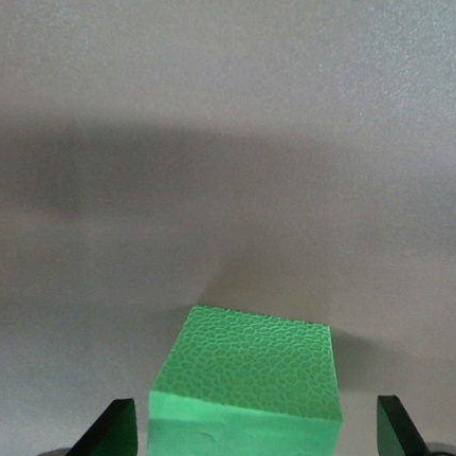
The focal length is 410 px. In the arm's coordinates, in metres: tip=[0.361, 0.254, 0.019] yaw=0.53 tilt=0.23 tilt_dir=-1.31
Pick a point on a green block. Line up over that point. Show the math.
Green block: at (247, 418)
Going straight down, the gripper lands at: (257, 404)
Gap right in the picture ~ 0.001 m
Gap up in the picture ~ 0.023 m, after correcting for the viewing angle (in raw pixels, the point is below the landing spot)
Picture right, in the arm's axes = (cos(yaw), sin(yaw)) = (cos(0.53), sin(0.53)) = (0.863, 0.506)
Picture up, in the arm's axes = (-sin(yaw), cos(yaw)) = (-0.506, 0.863)
Move = gap right * picture right + gap up * picture up = 0.001 * (0.863, 0.506) + 0.023 * (-0.506, 0.863) = (-0.011, 0.020) m
Goal = tip + move = (0.361, 0.254) + (-0.011, 0.020) = (0.350, 0.274) m
Distance to move = sqrt((-0.011)**2 + 0.020**2) = 0.023 m
Already lined up (within 0.02 m)? 0.023 >= 0.02, so no
